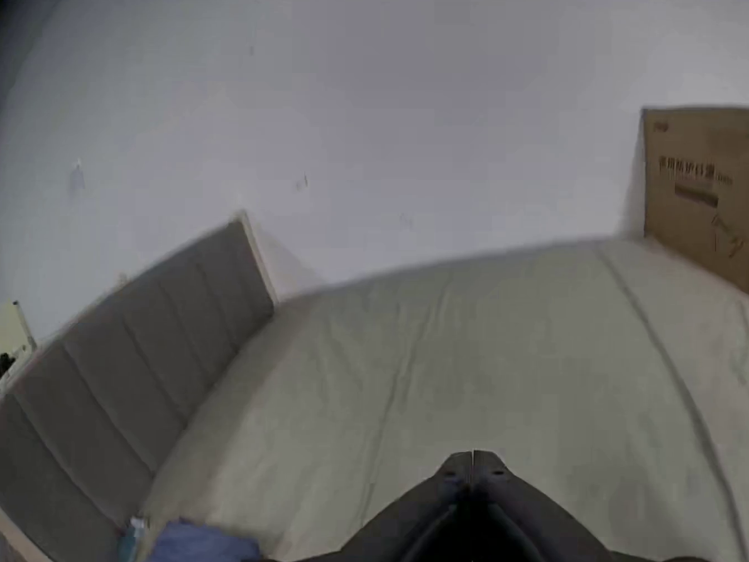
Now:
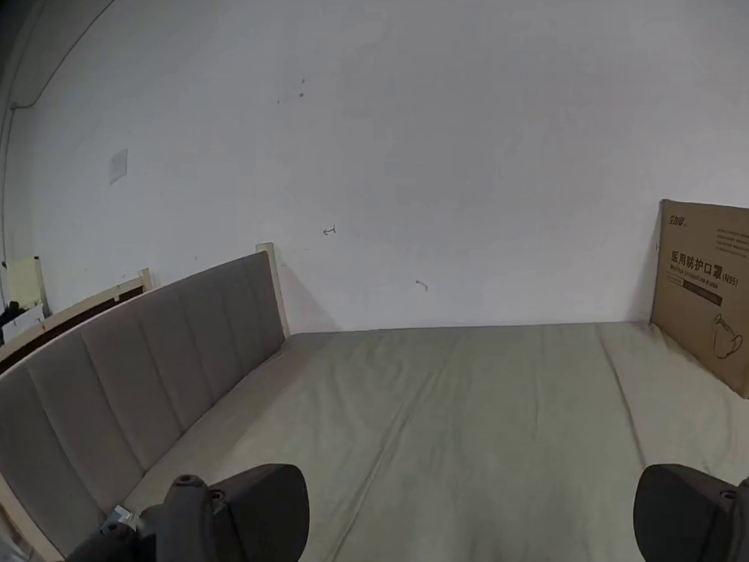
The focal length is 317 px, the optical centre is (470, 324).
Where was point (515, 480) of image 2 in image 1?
[543, 398]
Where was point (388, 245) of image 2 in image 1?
[365, 188]
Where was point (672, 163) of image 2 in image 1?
[648, 72]
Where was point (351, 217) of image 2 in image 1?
[321, 167]
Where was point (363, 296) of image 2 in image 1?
[348, 246]
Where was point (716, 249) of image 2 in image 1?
[706, 151]
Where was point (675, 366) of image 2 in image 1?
[680, 271]
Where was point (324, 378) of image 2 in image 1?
[322, 334]
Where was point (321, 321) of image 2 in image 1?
[307, 278]
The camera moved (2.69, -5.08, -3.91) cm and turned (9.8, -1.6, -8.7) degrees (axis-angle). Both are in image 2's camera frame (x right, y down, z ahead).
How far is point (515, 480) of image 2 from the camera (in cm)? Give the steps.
Match in image 1: (543, 398)
Lens distortion: too large to triangulate
Estimated depth ≈ 50.1 cm
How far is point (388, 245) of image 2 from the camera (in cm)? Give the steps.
Match in image 1: (365, 188)
Lens distortion: too large to triangulate
Estimated depth ≈ 109.0 cm
